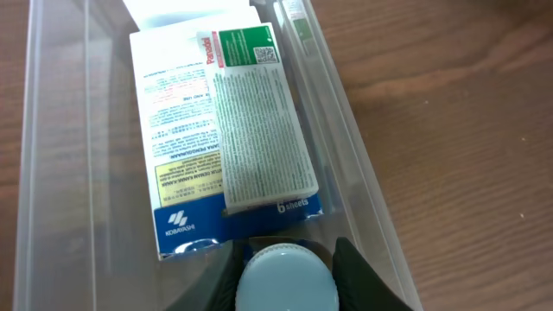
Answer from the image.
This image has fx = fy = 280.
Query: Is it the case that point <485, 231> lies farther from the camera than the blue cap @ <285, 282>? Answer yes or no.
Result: Yes.
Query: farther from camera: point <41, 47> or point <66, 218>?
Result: Point <41, 47> lies farther out.
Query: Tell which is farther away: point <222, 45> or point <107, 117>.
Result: Point <107, 117> is further.
